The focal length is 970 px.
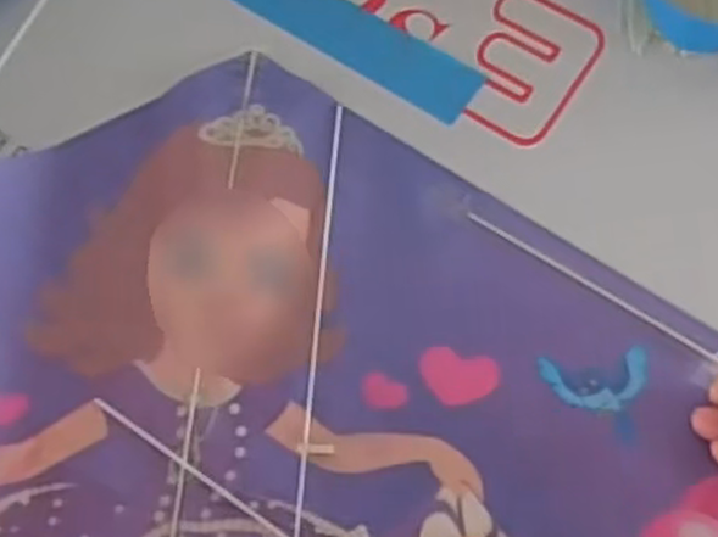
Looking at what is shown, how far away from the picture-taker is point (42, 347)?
0.520 m

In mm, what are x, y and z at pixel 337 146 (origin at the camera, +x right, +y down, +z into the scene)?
(-12, -68, 541)

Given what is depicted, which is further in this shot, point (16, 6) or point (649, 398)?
point (16, 6)

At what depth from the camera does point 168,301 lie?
51.9 cm

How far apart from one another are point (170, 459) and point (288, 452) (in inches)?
2.24

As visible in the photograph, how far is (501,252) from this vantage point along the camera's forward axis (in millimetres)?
507

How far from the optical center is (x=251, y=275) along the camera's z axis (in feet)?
1.689

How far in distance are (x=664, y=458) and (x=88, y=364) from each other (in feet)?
0.960

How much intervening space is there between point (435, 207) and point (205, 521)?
7.74 inches

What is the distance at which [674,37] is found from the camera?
0.537 metres

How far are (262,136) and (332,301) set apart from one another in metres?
0.107

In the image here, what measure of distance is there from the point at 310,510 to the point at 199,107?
9.26 inches

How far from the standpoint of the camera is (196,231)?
0.529 meters

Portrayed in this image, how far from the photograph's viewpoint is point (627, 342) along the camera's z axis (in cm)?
48.0

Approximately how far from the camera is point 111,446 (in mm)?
491

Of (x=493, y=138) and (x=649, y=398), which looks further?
(x=493, y=138)

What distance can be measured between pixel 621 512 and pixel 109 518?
24.2 centimetres

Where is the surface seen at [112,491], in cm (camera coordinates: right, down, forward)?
(-11.8, 10.7, 48.2)

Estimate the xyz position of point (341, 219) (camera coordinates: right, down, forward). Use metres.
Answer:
(-0.009, -0.026, 0.524)

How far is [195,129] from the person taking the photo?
55.1 cm

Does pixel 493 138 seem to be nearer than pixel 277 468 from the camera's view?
No

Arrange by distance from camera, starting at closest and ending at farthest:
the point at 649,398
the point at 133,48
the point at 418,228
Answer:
the point at 649,398 → the point at 418,228 → the point at 133,48

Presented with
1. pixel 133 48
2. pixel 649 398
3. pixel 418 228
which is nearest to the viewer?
pixel 649 398
